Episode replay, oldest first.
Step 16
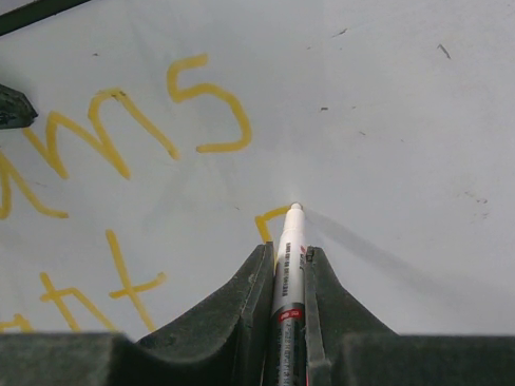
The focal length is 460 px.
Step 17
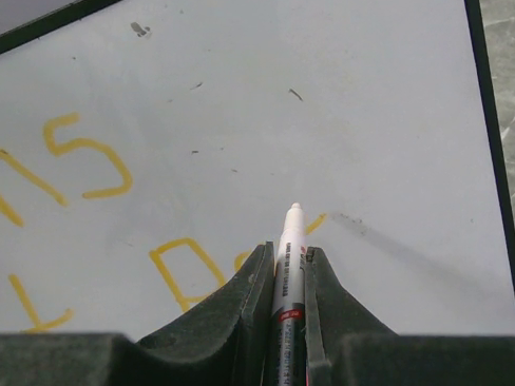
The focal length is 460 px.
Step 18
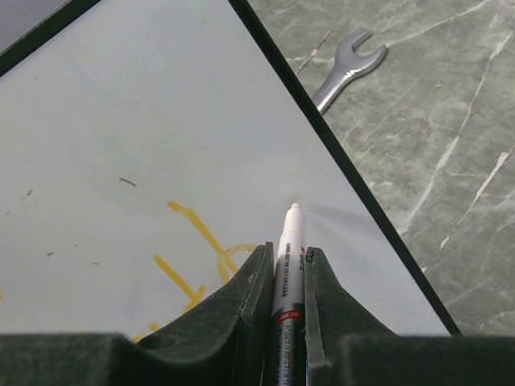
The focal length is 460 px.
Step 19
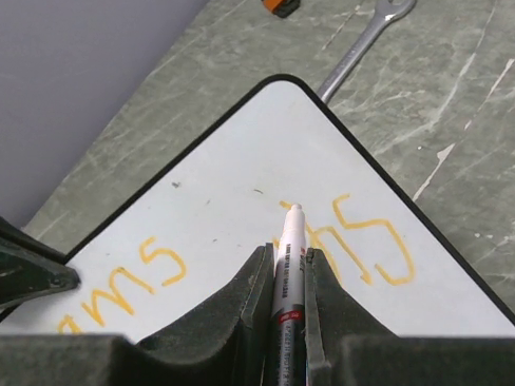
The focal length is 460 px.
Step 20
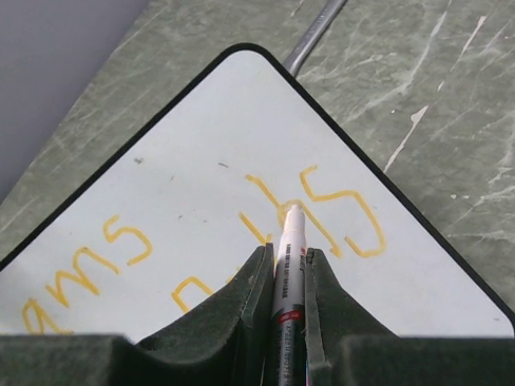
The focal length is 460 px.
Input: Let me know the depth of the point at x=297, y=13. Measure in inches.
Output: About 22.3 in.
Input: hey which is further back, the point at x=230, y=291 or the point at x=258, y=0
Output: The point at x=258, y=0.
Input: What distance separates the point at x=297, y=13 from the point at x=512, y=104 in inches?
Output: About 11.4 in.
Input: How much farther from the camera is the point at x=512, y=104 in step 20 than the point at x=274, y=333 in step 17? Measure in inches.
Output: 11.1 in.
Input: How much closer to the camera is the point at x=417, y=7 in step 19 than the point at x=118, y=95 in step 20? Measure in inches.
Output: 5.9 in.
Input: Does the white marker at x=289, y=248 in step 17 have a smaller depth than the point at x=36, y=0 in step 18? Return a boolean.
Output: True
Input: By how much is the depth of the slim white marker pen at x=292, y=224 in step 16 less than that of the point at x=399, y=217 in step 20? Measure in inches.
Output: 5.7 in.
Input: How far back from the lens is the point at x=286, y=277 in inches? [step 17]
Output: About 4.8 in.
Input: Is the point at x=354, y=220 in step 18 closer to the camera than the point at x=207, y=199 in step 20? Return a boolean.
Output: True
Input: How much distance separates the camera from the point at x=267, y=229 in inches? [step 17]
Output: About 8.7 in.
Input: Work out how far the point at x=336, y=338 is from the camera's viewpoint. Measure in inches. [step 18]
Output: About 3.0 in.
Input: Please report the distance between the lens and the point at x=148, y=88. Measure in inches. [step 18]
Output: About 6.9 in.
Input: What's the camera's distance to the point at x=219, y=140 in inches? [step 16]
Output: About 7.1 in.
